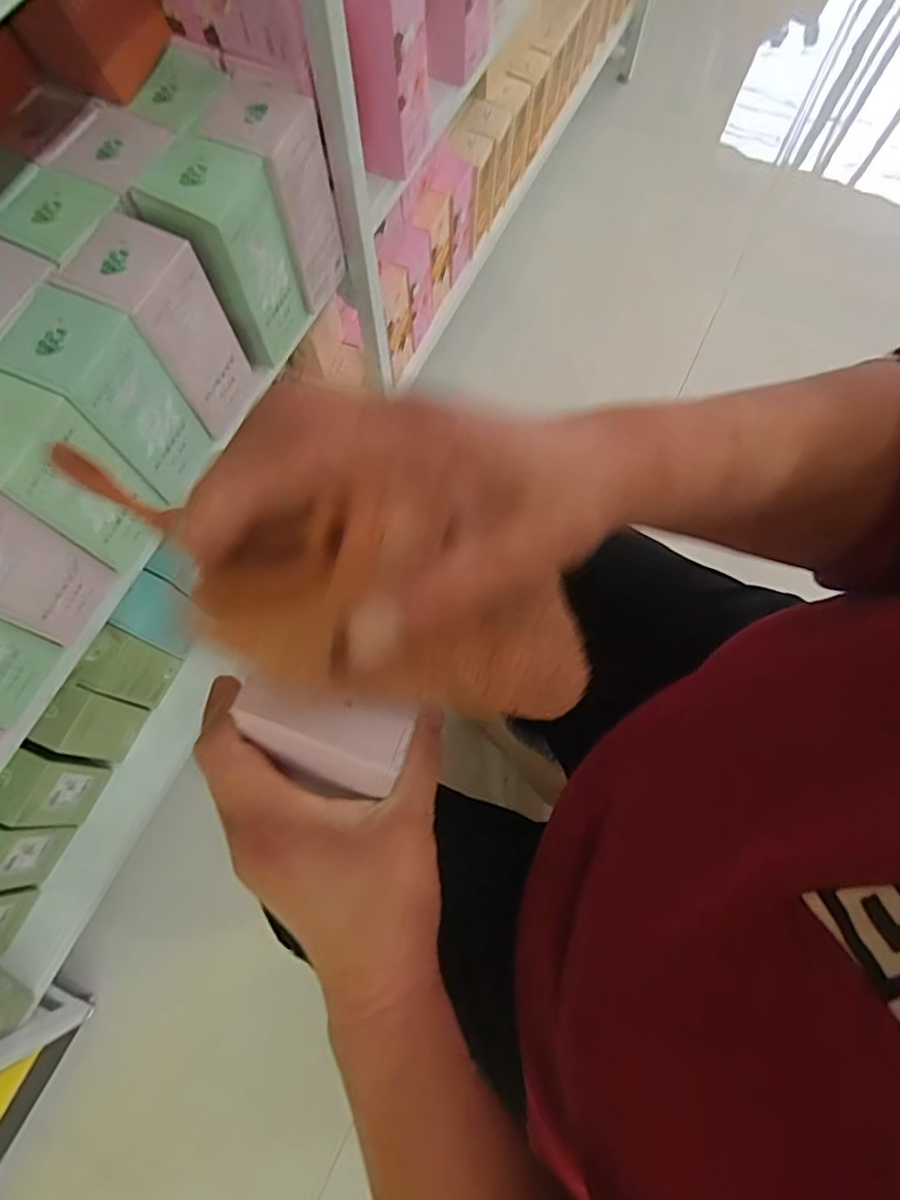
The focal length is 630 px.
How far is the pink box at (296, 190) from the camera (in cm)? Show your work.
Endpoints: (221, 87), (341, 282)
Actual size ≈ 17.9 cm
Size in the image = sqrt((341 - 221)^2 + (282 - 87)^2) = 229 px
Distance from the camera = focal length * actual size / size in the image = 630 * 17.9 / 229 = 49.2 cm
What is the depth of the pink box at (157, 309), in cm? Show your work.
Endpoints: (91, 235), (254, 392)
Actual size ≈ 16.2 cm
Size in the image = sqrt((254 - 91)^2 + (392 - 235)^2) = 226 px
Distance from the camera = focal length * actual size / size in the image = 630 * 16.2 / 226 = 45.2 cm
